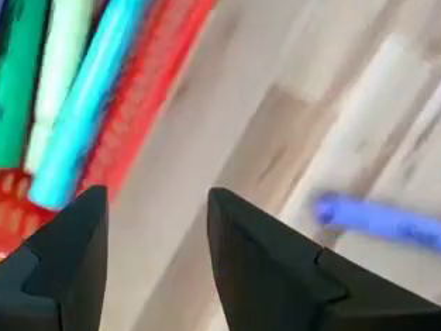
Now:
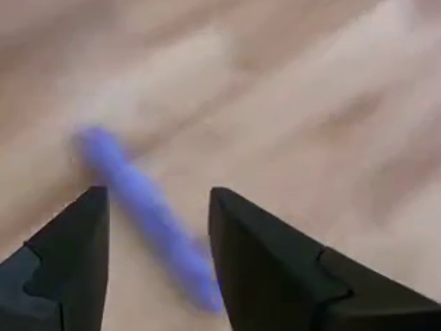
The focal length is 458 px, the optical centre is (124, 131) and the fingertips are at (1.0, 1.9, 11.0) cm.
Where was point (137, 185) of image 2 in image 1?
[376, 213]
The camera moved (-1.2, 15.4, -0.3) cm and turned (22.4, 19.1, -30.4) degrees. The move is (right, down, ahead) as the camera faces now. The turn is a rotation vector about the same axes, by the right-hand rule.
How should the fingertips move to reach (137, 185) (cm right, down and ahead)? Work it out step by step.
Match in image 1: (376, 213)
Lens distortion: small
With the camera's turn undone = (376, 213) rotated by (-22.4, -19.1, 30.4) degrees = (108, 491)
Shift in y = 491 - 185 = 306 px
Pixels from centre = 491 - 131 = 360 px
Depth = (focal length * move down - pixels from centre * move ahead) / shift = (458 * 15.4 - 360 * (-0.3)) / 306 = (7053.2 - (-108)) / 306 = 7161.2 / 306 = 23.4 cm
Right of the camera = (x - centre x) * depth / focal length = (137 - 124) * 23.4 / 458 = 0.7 cm
Down from the camera = (y - centre y) * depth / focal length = (185 - 131) * 23.4 / 458 = 2.8 cm
From the fingertips = (right, down, depth) - fingertips = (0.7, 2.8, 23.4) - (1.0, 1.9, 11.0) = (-0.3, 0.9, 12.4) cm
Would the fingertips close on that exact spot? no
